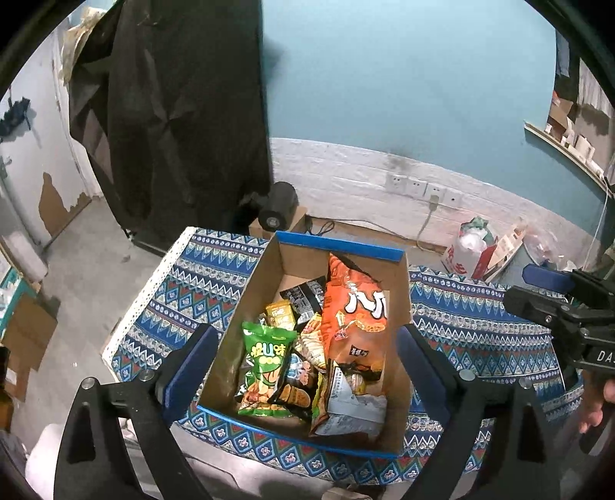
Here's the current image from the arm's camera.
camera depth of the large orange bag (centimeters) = 27.6
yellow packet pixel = (280, 314)
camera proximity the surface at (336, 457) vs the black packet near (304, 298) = surface at (336, 457)
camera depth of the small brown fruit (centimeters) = Not in frame
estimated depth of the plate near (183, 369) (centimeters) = Plate not visible
